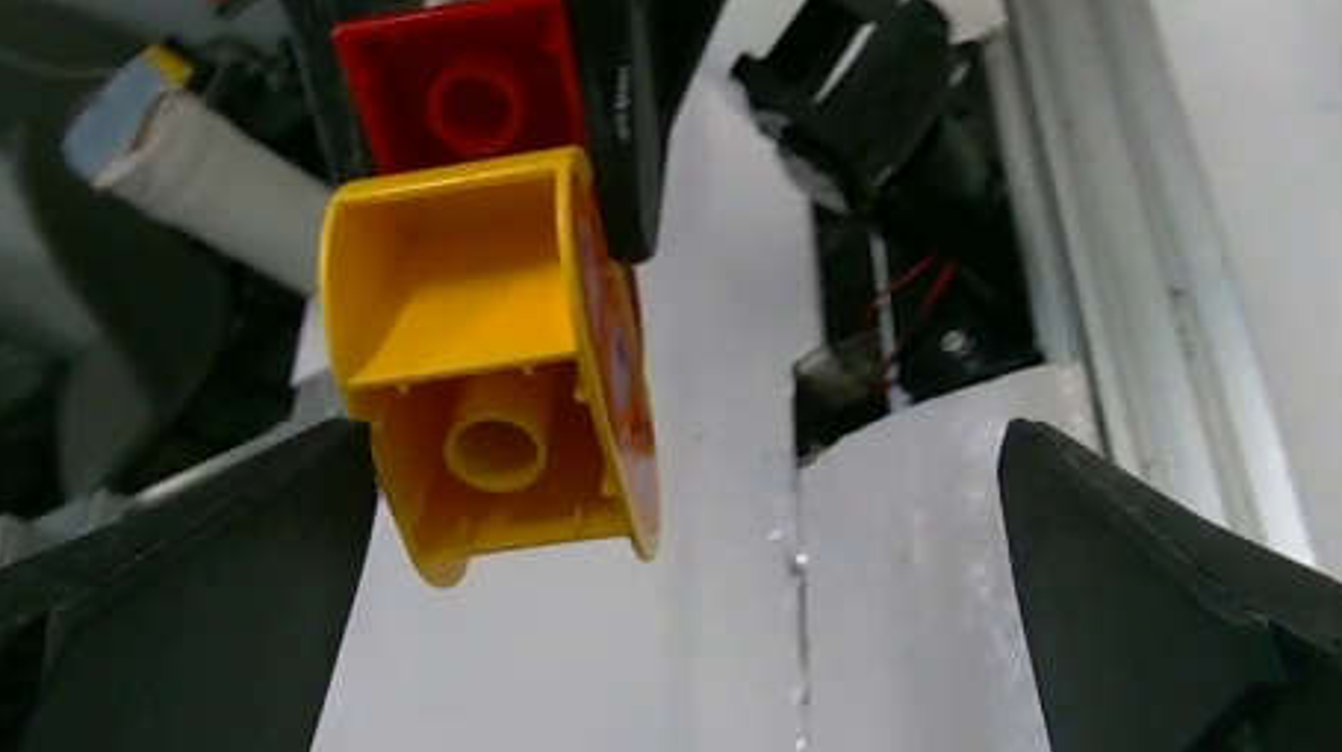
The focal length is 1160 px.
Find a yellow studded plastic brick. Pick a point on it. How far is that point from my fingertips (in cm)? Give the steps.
Where the fingertips would meet: pixel (682, 444), depth ~ 14.9 cm
Yellow studded plastic brick: pixel (482, 319), depth ~ 14.1 cm
Ahead = object depth - fingertip depth = 14.1 - 14.9 = -0.8 cm
Right of the fingertips ~ -2.4 cm
Down from the fingertips ~ -1.6 cm
Straight-line distance = sqrt(ahead**2 + right**2 + down**2) = sqrt((-0.8)**2 + (-2.4)**2 + (-1.6)**2) = 3.0 cm
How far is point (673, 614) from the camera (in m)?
0.570
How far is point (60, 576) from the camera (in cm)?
9.0
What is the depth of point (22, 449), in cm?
285.1
